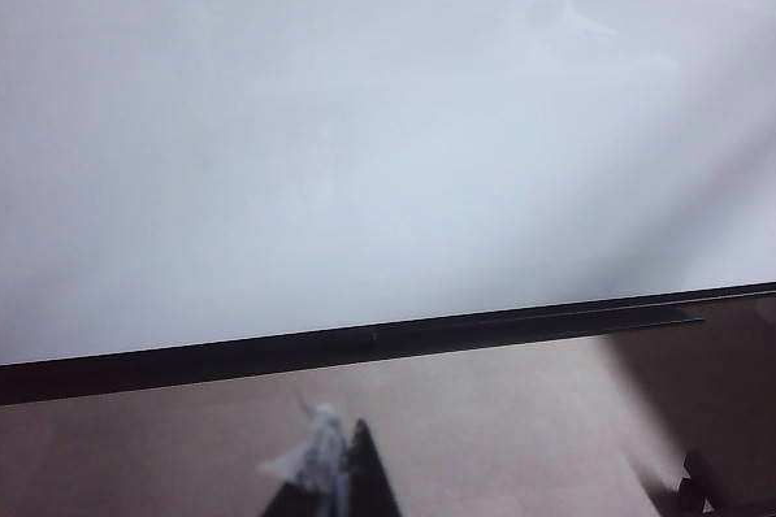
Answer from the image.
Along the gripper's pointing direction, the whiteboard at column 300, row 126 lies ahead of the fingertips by 29.9 cm.
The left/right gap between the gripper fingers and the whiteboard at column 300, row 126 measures 5.9 cm left.
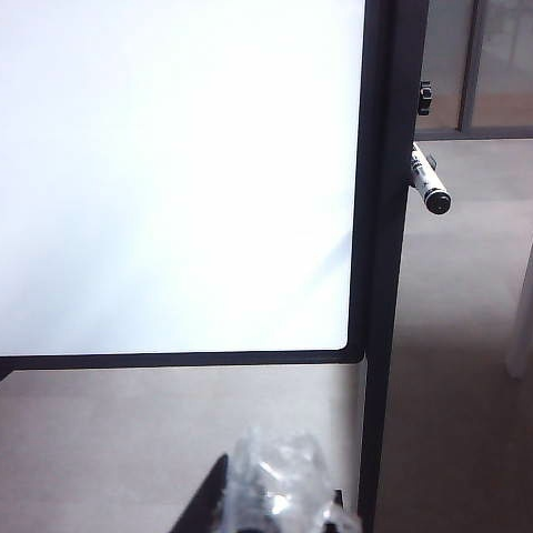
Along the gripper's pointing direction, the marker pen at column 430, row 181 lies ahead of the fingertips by 25.5 cm.
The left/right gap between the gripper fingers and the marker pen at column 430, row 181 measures 10.1 cm right.
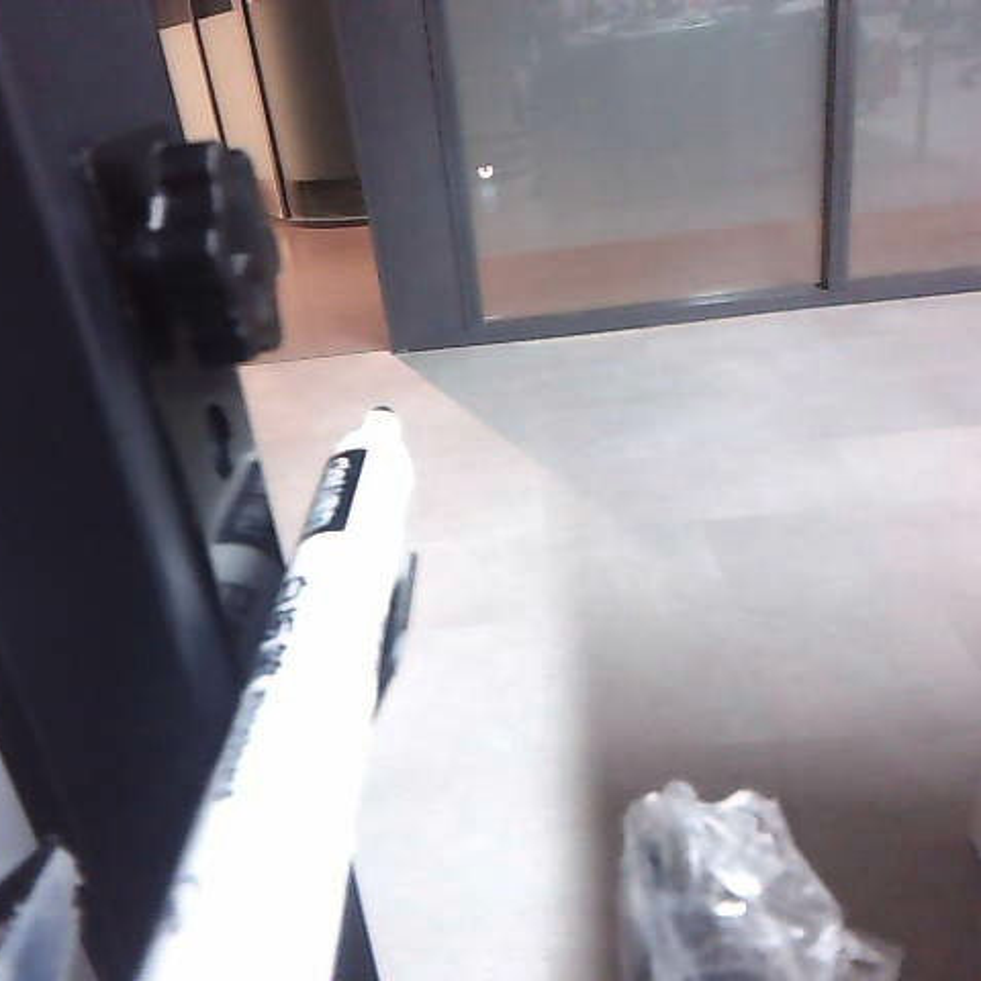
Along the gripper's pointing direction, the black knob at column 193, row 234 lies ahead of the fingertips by 2.5 cm.
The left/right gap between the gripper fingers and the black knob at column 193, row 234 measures 1.5 cm left.
